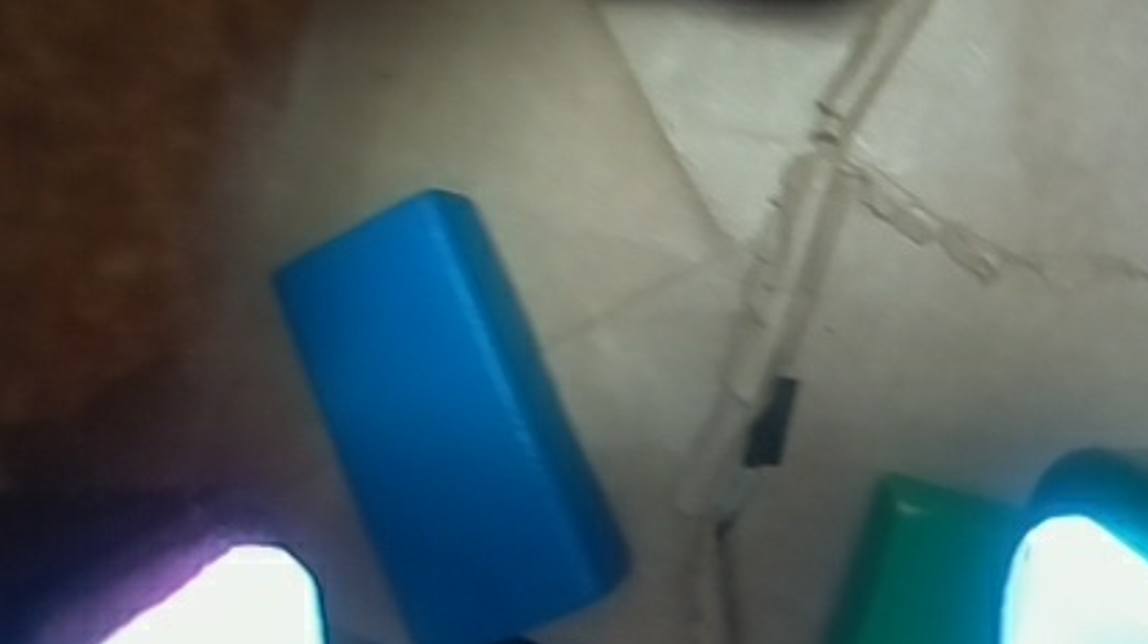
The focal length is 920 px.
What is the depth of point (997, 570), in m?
0.122
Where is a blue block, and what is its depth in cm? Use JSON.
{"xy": [477, 493], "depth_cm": 12.9}
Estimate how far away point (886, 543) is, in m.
0.126
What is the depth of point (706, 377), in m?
0.141
